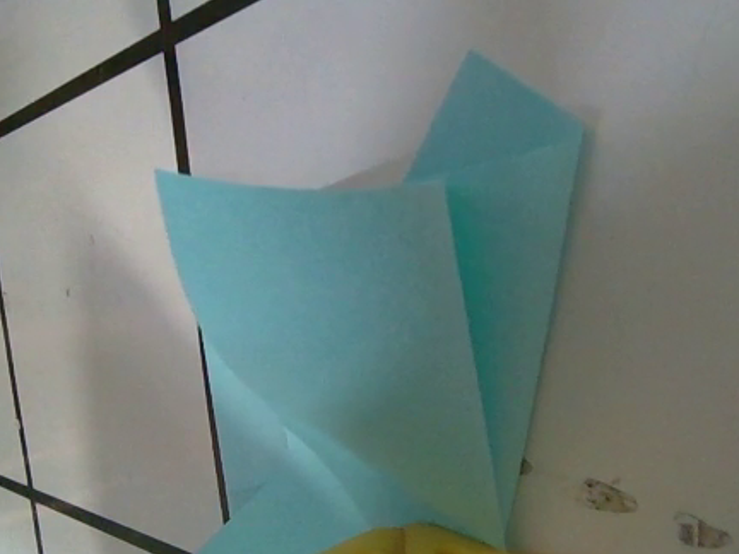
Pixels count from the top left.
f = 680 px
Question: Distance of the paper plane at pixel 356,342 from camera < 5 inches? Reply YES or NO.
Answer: YES

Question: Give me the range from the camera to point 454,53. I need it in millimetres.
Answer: Point 454,53 sits about 81 millimetres away.

